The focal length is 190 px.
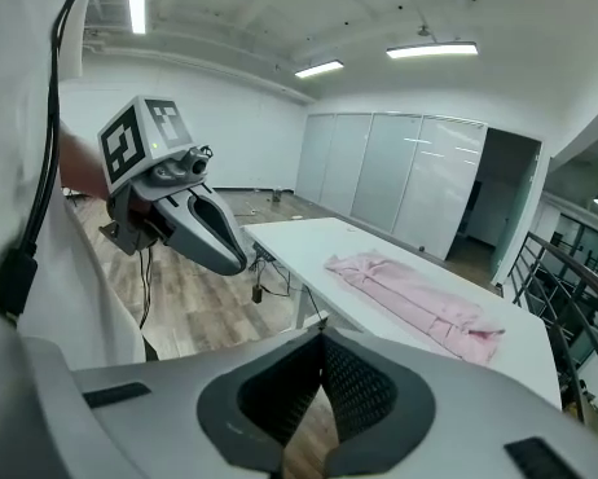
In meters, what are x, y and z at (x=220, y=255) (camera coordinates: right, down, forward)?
(-0.075, 0.016, 0.182)

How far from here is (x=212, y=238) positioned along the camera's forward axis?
0.183 m

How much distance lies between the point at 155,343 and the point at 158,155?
1420mm

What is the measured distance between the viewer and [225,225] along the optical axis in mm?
212

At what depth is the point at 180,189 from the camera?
0.181 m

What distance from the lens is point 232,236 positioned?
8.19 inches

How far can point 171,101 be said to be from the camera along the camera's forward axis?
0.177 meters

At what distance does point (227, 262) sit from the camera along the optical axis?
0.186 m

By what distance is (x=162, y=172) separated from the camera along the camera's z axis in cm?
15.9

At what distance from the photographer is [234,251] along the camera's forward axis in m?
0.198

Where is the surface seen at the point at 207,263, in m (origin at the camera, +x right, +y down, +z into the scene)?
(-0.089, 0.023, 0.184)

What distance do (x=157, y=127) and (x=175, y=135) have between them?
21 mm

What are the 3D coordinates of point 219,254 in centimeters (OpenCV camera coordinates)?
(-7.6, 1.4, 18.1)

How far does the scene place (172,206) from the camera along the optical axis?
165 millimetres
